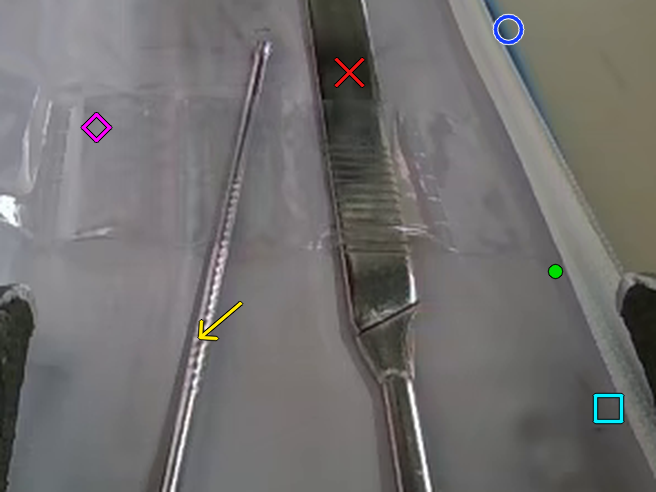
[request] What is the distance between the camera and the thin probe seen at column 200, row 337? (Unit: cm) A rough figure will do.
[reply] Approx. 10 cm
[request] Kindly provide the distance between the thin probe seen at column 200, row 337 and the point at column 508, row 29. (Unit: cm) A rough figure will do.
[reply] Approx. 10 cm
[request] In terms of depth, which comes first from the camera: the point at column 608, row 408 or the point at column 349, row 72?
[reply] The point at column 608, row 408
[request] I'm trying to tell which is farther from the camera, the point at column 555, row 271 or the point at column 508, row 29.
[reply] The point at column 508, row 29
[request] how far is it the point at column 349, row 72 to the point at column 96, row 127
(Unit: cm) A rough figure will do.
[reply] Approx. 4 cm
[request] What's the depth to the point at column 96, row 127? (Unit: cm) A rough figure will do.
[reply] Approx. 12 cm
